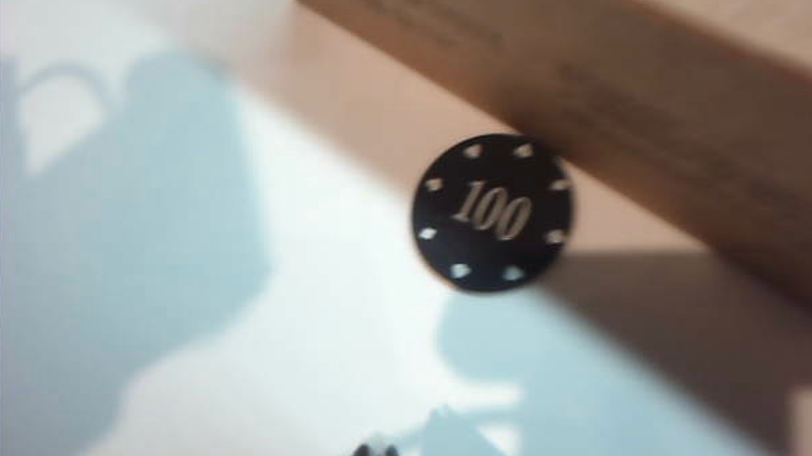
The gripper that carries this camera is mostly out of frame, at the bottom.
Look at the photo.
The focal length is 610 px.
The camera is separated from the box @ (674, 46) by 8 cm.
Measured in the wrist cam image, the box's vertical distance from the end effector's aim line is 6 cm up.
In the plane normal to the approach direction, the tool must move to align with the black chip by 2 cm to the right and 1 cm up.
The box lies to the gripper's right.
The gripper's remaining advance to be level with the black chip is 6 cm.
